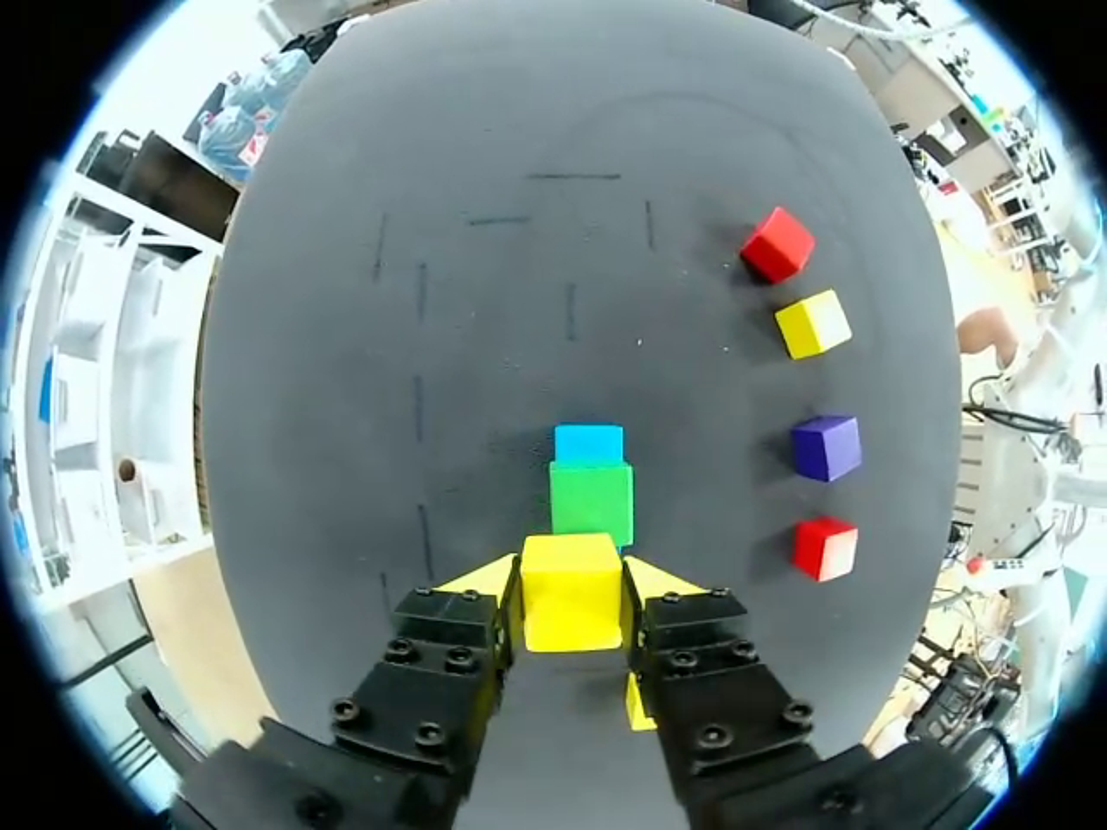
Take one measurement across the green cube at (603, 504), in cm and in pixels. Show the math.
True size ≈ 2.9 cm
Opposite edges: (552, 504), (632, 504)
Size in the image = 632 − 552 = 80 px
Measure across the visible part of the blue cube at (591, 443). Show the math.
True size ≈ 3.0 cm
Opposite edges: (554, 443), (623, 443)
Size in the image = 623 − 554 = 69 px
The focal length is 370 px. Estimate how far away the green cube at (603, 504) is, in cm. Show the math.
Depth = focal length × true size ÷ size in the image = 370 × 2.9 ÷ 80 = 13.4 cm
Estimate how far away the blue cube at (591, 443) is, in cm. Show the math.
Depth = focal length × true size ÷ size in the image = 370 × 3.0 ÷ 69 = 16.1 cm
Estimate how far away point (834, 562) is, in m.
0.16
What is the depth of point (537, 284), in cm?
18.6
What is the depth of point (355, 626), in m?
0.19
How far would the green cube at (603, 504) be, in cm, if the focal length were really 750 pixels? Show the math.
Depth = focal length × true size ÷ size in the image = 750 × 2.9 ÷ 80 = 27.2 cm
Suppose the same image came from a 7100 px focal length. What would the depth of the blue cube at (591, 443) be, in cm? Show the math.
Depth = focal length × true size ÷ size in the image = 7100 × 3.0 ÷ 69 = 308.7 cm
